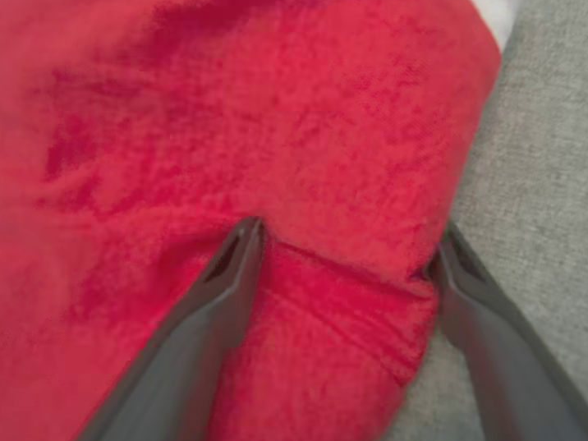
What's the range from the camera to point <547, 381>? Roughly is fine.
Around 0.06m.

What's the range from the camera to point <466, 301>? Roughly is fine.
Around 0.08m.

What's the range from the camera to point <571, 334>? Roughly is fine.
Around 0.08m.

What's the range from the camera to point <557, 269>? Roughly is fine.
Around 0.09m.

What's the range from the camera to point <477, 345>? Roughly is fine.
Around 0.07m.

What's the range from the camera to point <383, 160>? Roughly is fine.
Around 0.09m.

